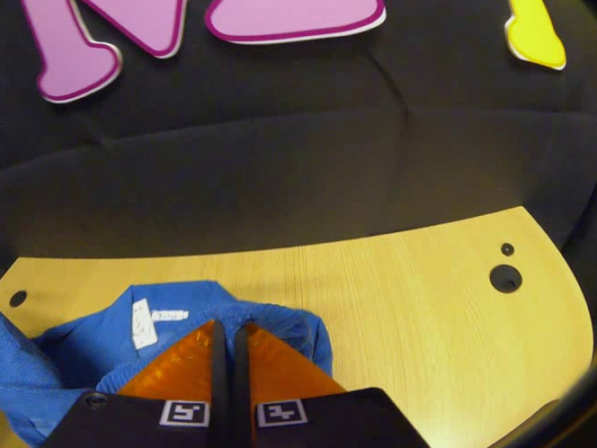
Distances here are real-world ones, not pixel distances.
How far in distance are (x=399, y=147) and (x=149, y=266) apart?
0.424 m

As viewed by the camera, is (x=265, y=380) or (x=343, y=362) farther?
(x=343, y=362)

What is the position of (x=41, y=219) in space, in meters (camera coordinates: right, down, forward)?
(-0.419, 0.000, 0.335)

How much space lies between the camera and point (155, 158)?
0.293 metres

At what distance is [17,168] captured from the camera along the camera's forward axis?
25.4 cm

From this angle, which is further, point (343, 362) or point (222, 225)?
point (222, 225)

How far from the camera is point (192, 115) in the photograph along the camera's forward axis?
25.9cm

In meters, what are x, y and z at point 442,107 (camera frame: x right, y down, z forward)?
(0.180, -0.144, 0.282)

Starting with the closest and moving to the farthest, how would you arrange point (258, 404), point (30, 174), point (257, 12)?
point (258, 404)
point (257, 12)
point (30, 174)

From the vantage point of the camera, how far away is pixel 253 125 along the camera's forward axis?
27.8cm

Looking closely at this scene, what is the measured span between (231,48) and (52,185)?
328mm

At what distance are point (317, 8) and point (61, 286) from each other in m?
0.612

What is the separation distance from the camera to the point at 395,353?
0.934 ft

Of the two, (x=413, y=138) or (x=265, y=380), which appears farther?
(x=413, y=138)

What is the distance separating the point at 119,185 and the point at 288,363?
334 millimetres

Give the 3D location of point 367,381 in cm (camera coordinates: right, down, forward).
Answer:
(8.7, 19.0, 26.1)

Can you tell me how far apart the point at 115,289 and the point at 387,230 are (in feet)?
1.457

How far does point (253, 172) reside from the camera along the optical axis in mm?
326

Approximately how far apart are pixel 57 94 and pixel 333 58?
300 mm

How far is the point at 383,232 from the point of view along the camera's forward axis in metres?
0.436

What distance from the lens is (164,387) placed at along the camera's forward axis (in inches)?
2.94

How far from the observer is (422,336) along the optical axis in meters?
0.296

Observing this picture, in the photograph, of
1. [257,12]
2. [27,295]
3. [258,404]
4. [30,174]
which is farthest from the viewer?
[27,295]
